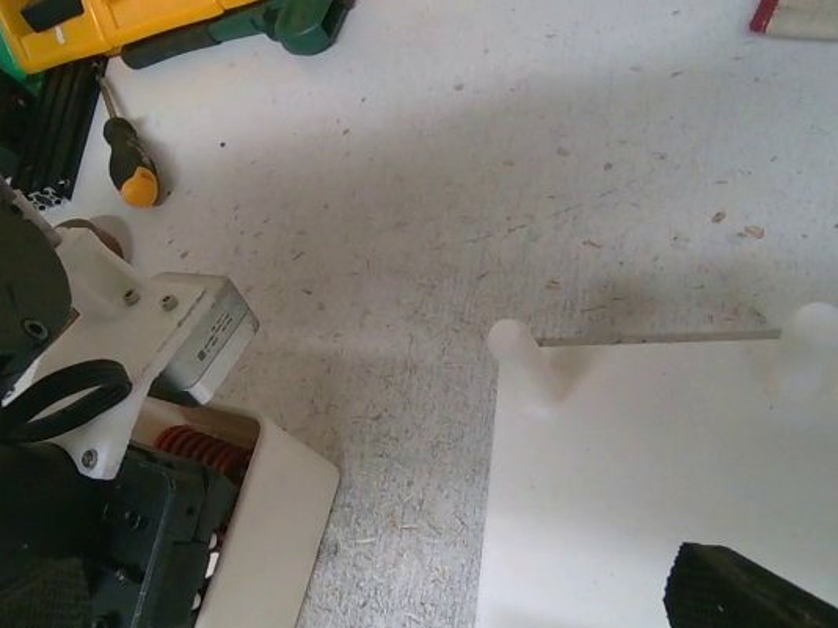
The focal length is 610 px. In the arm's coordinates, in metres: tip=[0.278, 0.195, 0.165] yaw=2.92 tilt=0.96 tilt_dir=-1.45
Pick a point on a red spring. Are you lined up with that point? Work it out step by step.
Red spring: at (181, 441)
Spot straight below the gripper: (547, 615)
Error right in the image ≈ -0.155 m
Error up in the image ≈ 0.078 m
Image right, in the arm's axes = (cos(yaw), sin(yaw)) = (cos(2.92), sin(2.92)) = (-0.976, 0.220)
Image up, in the arm's axes = (-sin(yaw), cos(yaw)) = (-0.220, -0.976)
Move = error right × image right + error up × image up = -0.155 × (-0.976, 0.220) + 0.078 × (-0.220, -0.976) = (0.134, -0.110) m
Target = tip + move = (0.278, 0.195) + (0.134, -0.110) = (0.412, 0.085) m
Length of the move = √(0.134² + (-0.110)²) = 0.173 m
Lined up (within 0.02 m)? 0.173 ≥ 0.02, so no
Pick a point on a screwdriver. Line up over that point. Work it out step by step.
Screwdriver: at (132, 167)
Spot straight below the gripper: (547, 615)
Error right in the image ≈ -0.236 m
Error up in the image ≈ 0.284 m
Image right, in the arm's axes = (cos(yaw), sin(yaw)) = (cos(2.92), sin(2.92)) = (-0.976, 0.220)
Image up, in the arm's axes = (-sin(yaw), cos(yaw)) = (-0.220, -0.976)
Move = error right × image right + error up × image up = -0.236 × (-0.976, 0.220) + 0.284 × (-0.220, -0.976) = (0.168, -0.329) m
Target = tip + move = (0.278, 0.195) + (0.168, -0.329) = (0.446, -0.134) m
Length of the move = √(0.168² + (-0.329)²) = 0.369 m
Already lined up (within 0.02 m)? 0.369 ≥ 0.02, so no
